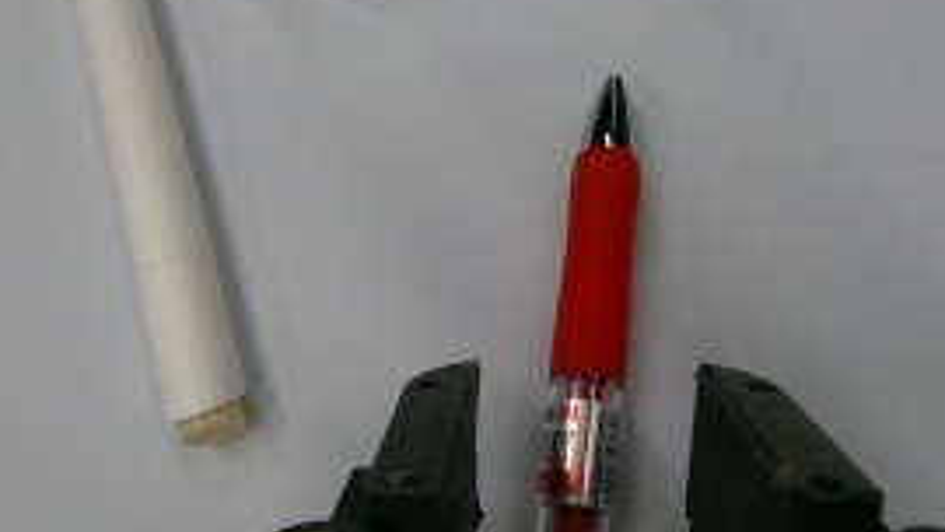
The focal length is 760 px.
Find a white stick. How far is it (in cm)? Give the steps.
Position in the image: (187, 330)
Edges: (121, 201), (192, 184)
Apparent span = √((192 − 121)² + (201 − 184)²) = 73 px
Real span ≈ 1.3 cm
Distance = focal length × real span / apparent span = 760 × 1.3 / 73 = 13.5 cm
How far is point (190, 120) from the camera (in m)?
0.144
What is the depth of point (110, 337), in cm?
13.3
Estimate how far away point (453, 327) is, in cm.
12.9
